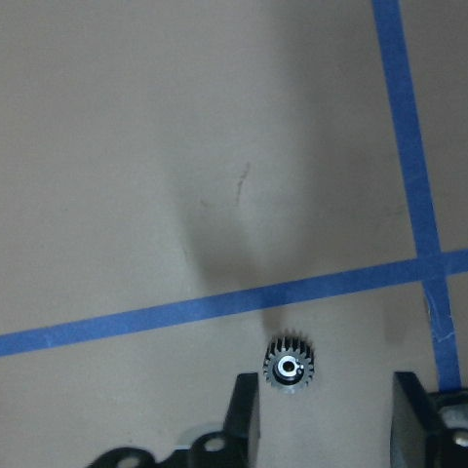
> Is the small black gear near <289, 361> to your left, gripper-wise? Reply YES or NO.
YES
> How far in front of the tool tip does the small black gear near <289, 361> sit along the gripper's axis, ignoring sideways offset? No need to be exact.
35 mm
